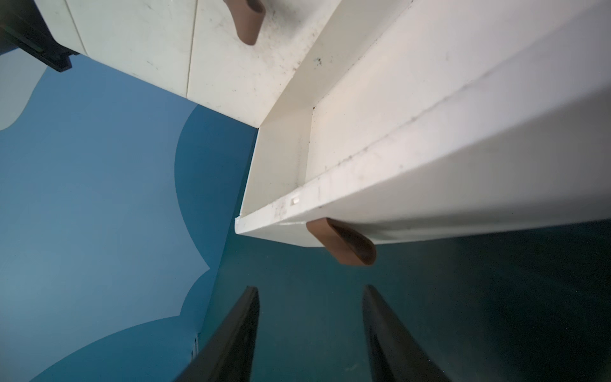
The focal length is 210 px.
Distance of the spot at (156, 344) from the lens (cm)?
57.2

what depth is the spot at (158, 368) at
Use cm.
57.3

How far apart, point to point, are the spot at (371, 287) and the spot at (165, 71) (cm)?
22.2

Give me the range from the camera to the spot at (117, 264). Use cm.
54.1

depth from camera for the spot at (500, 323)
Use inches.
3.5

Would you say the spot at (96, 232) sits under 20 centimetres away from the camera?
No.

